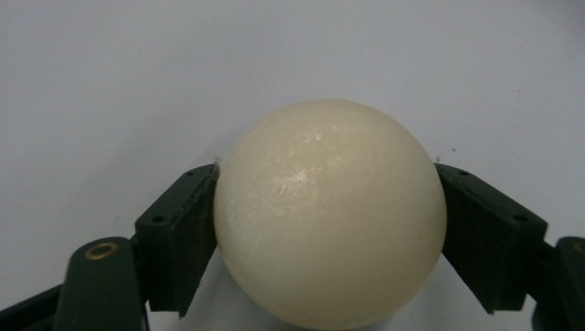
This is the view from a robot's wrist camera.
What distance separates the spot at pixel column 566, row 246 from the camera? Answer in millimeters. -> Approximately 61 millimeters.
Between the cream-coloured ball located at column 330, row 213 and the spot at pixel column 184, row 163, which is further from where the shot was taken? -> The more distant is the spot at pixel column 184, row 163.
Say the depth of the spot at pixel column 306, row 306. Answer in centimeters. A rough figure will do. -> About 7 centimeters from the camera.
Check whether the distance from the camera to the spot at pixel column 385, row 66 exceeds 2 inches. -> yep
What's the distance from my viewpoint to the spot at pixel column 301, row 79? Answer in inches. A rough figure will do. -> The camera is 5 inches from the spot at pixel column 301, row 79.
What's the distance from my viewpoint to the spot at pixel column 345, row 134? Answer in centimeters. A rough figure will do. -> It's roughly 8 centimeters from the lens.
